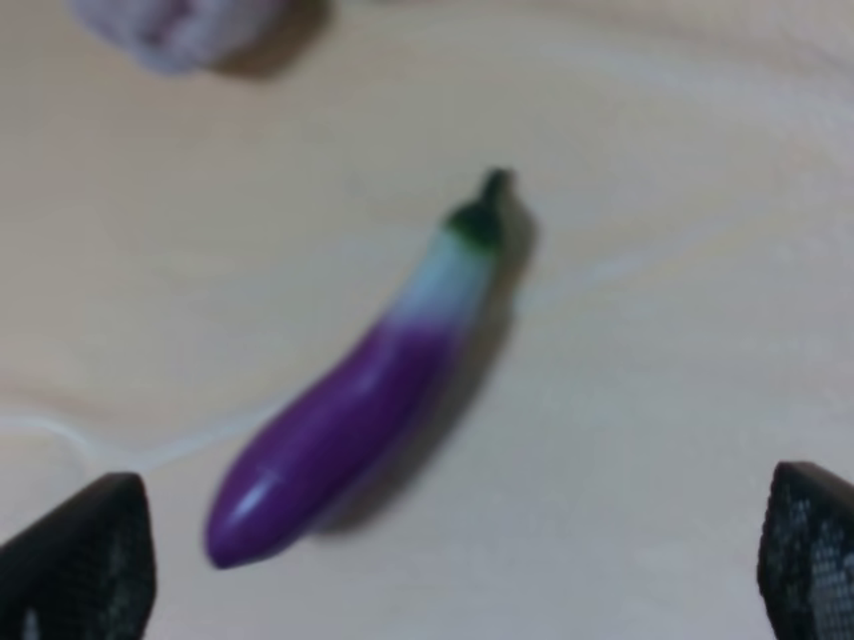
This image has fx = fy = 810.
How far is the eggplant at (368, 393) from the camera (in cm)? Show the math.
Actual span ≈ 18.2 cm
Edge pixels: (217, 566), (505, 240)
Span in pixels = √((505 - 217)² + (566 - 240)²) = 435 px
Distance from the camera = focal length · actual span / span in pixels = 810 · 18.2 / 435 = 33.9 cm
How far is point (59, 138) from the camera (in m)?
0.46
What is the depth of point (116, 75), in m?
0.45
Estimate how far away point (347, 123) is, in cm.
40.0
